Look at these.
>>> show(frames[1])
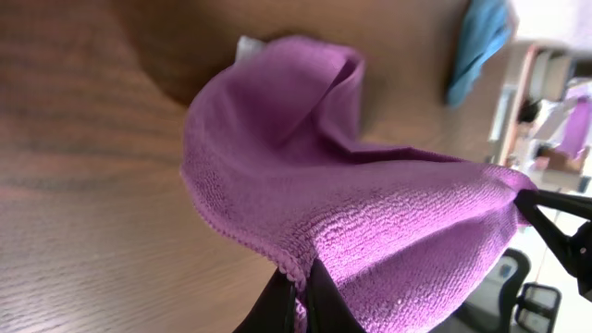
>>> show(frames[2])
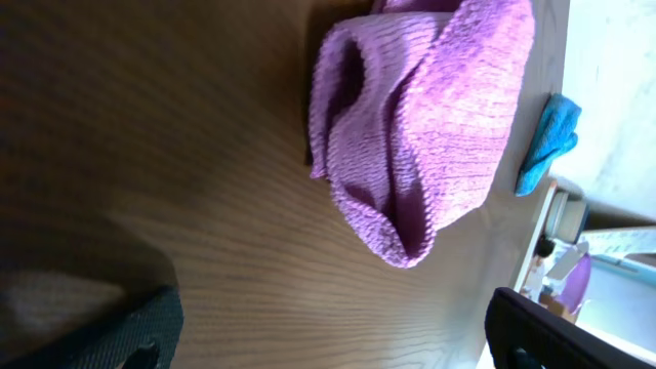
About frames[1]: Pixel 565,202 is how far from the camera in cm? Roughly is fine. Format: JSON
{"value_cm": 26}
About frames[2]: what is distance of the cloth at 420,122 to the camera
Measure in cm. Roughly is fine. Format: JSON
{"value_cm": 13}
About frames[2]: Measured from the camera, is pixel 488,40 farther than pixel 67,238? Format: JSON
{"value": true}
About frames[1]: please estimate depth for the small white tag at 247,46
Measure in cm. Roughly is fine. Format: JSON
{"value_cm": 21}
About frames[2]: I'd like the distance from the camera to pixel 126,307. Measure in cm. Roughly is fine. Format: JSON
{"value_cm": 9}
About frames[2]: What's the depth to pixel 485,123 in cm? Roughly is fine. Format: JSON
{"value_cm": 18}
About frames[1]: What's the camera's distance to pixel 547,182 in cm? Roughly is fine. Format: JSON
{"value_cm": 155}
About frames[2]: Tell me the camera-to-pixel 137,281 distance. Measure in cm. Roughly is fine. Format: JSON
{"value_cm": 9}
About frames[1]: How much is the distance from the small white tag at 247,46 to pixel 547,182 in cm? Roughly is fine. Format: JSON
{"value_cm": 190}
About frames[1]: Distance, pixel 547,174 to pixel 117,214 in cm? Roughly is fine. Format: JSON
{"value_cm": 198}
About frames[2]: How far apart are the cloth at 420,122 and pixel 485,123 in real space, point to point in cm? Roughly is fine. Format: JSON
{"value_cm": 7}
